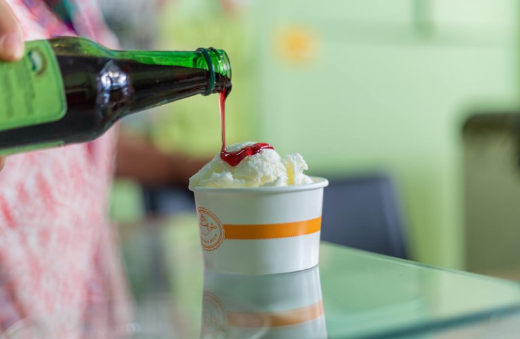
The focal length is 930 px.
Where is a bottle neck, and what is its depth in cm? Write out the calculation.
Pixel: (189, 62)
Endpoints: (114, 51), (229, 72)
Apparent size = √((229 − 114)² + (72 − 51)²) = 117 px
True size ≈ 8.6 cm
Depth = focal length × true size ÷ apparent size = 930 × 8.6 ÷ 117 = 68.4 cm
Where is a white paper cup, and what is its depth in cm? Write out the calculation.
Pixel: (260, 228)
Endpoints: (199, 232), (319, 224)
Apparent size = √((319 − 199)² + (232 − 224)²) = 120 px
True size ≈ 8.7 cm
Depth = focal length × true size ÷ apparent size = 930 × 8.7 ÷ 120 = 67.4 cm
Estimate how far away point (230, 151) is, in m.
0.71
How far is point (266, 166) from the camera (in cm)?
68.8
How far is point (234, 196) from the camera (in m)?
0.66
